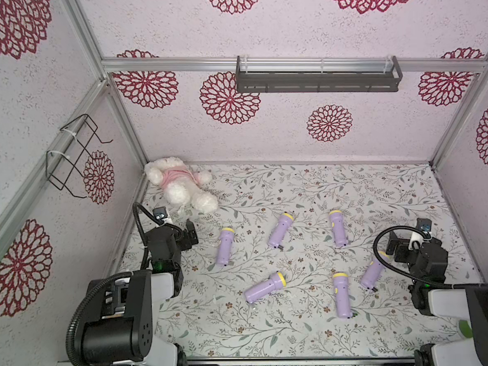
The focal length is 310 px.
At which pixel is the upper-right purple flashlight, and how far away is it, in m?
(336, 217), 1.045 m
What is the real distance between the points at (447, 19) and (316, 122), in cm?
49.0
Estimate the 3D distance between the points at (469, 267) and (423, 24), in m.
0.74
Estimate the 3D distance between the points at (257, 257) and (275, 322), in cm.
20.8
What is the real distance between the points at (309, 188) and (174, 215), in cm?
49.6
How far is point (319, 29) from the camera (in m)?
0.88
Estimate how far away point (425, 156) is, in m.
1.27
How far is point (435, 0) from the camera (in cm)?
82.7
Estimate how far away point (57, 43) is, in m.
0.77
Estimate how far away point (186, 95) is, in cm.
103.7
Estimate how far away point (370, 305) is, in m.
0.88
